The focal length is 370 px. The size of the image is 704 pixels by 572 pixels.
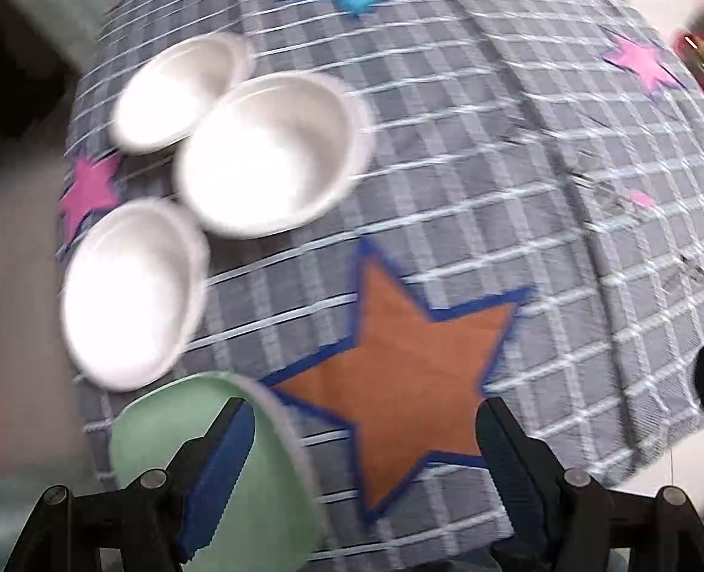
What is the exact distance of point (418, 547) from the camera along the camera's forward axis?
210mm

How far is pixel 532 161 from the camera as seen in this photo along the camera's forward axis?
266 mm

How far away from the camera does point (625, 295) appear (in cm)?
23.3

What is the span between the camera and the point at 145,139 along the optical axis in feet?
0.95

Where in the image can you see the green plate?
(258, 499)

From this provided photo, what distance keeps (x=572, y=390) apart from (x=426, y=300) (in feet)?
0.41

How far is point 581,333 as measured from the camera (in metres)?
0.23

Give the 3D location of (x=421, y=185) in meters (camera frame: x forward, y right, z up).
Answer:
(0.271, 0.052, 0.076)

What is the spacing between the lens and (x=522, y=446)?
0.08 meters

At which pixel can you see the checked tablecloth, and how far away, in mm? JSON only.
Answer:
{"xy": [494, 149], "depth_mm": 272}

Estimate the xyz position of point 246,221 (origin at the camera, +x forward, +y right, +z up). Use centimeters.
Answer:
(26.1, -7.7, 4.7)

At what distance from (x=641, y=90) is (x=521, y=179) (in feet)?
0.73

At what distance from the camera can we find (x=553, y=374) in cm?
22.9

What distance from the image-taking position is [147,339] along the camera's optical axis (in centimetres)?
25.8

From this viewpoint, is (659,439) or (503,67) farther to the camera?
(503,67)

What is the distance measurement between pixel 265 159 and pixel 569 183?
9.72 inches

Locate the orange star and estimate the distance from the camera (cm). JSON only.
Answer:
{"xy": [403, 372], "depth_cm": 24.1}

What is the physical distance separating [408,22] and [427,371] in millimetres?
339

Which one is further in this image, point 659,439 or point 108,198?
point 108,198
